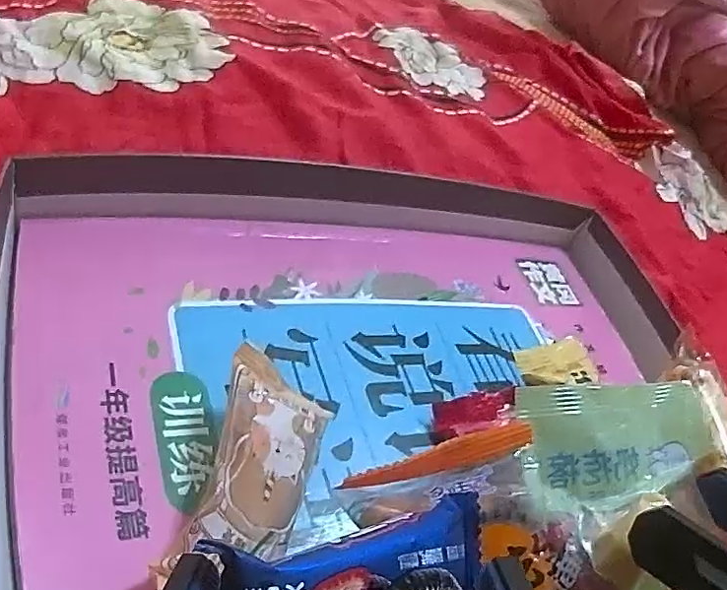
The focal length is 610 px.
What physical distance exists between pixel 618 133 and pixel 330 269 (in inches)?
14.58

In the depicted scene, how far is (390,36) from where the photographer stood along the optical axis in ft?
1.422

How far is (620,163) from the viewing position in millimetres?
475

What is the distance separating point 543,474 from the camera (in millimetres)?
181

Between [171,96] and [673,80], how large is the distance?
65.9 centimetres

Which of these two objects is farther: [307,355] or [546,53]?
[546,53]

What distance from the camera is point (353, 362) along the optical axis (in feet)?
0.742

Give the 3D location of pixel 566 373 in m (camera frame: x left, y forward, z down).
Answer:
(-0.072, 0.207, 0.026)

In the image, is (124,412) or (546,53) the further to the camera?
(546,53)

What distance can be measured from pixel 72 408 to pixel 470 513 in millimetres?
123

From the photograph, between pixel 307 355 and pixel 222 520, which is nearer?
pixel 222 520

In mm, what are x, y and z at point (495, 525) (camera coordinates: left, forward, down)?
(-36, 152, 61)

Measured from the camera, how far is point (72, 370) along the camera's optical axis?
0.180 meters

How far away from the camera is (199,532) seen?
14.1 cm

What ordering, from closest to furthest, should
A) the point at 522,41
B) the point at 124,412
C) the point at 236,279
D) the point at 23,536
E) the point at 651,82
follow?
the point at 23,536
the point at 124,412
the point at 236,279
the point at 522,41
the point at 651,82

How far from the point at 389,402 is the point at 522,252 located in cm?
14.6

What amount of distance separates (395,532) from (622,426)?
0.362 ft

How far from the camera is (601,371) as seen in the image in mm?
282

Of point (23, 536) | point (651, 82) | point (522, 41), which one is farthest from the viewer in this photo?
point (651, 82)

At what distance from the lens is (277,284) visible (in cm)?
24.1

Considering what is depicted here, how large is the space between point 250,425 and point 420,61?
0.354 meters

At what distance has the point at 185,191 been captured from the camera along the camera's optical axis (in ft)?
0.792

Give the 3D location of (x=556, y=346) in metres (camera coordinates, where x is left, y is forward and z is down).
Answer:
(-0.071, 0.218, 0.017)
